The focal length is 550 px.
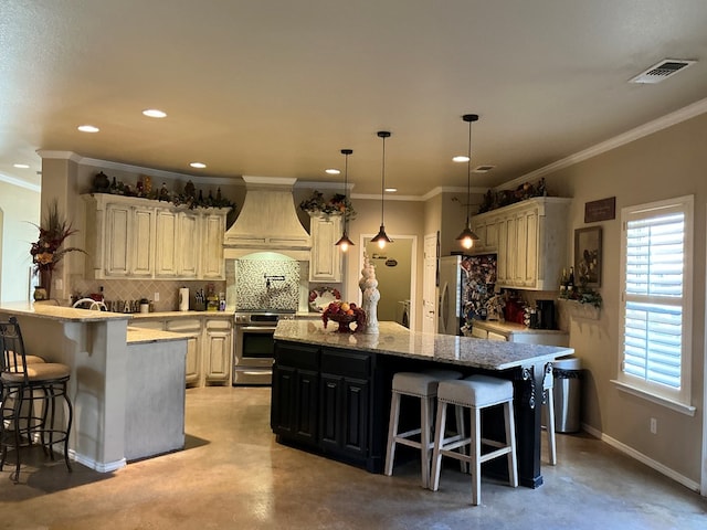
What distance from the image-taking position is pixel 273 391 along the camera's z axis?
4.75 metres

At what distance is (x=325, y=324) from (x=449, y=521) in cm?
229

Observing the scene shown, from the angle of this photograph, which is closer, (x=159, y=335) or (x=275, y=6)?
(x=275, y=6)

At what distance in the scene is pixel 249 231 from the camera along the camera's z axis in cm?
722

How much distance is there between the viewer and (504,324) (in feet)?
21.3

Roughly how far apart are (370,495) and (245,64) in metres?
2.88

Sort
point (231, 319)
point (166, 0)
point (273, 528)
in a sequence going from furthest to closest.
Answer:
1. point (231, 319)
2. point (273, 528)
3. point (166, 0)

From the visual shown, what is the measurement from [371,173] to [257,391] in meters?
3.06

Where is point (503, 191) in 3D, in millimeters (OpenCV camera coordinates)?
(1894, -930, 6898)

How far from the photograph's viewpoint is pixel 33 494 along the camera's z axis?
11.5ft

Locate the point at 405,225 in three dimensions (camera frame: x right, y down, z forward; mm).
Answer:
(836, -624, 8680)

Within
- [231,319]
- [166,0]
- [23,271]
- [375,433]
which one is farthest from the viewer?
[23,271]

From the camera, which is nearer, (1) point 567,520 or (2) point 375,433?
(1) point 567,520

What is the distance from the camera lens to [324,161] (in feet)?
20.4

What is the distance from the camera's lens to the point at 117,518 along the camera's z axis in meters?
3.22

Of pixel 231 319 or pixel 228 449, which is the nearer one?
pixel 228 449

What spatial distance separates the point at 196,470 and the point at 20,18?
3096 millimetres

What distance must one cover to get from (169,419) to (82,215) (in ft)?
10.1

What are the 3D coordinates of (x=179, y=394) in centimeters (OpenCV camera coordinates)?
(-145, 108, 453)

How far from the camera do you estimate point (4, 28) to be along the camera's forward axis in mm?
2912

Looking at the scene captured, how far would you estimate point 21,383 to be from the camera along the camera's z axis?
376 centimetres

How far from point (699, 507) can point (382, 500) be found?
2055mm

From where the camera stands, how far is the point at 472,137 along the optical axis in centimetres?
493
